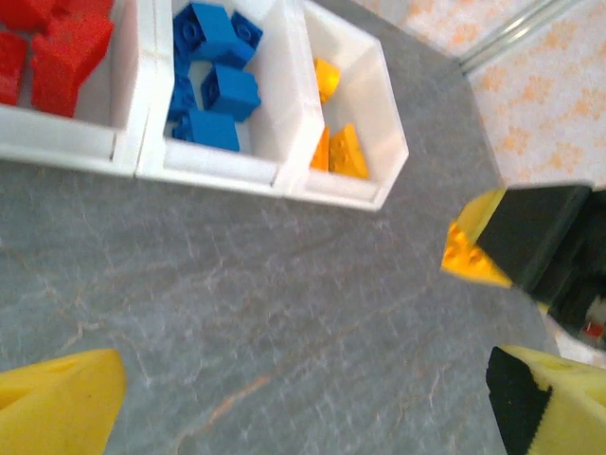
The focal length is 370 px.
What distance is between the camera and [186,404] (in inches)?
9.67

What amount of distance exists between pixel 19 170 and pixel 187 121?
0.370 feet

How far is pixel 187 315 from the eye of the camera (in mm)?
266

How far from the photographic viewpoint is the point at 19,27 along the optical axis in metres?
0.238

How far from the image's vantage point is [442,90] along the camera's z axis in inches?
26.07

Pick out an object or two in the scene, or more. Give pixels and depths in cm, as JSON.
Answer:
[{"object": "containers", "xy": [218, 161], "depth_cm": 27.2}]

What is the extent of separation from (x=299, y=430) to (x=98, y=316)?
17.2cm

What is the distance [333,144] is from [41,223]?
0.277 metres

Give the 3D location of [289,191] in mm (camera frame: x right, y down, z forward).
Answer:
(-8, -32, 315)

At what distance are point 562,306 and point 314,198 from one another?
205mm

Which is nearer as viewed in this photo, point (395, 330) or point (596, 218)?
point (596, 218)

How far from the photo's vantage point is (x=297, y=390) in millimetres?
298

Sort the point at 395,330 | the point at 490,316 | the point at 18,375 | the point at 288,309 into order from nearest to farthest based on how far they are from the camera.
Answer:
the point at 18,375 → the point at 288,309 → the point at 395,330 → the point at 490,316

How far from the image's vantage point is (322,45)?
15.20 inches

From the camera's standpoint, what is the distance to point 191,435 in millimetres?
241

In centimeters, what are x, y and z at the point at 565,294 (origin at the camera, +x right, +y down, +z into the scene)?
(12.5, 3.1, 17.3)

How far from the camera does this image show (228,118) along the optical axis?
0.299m
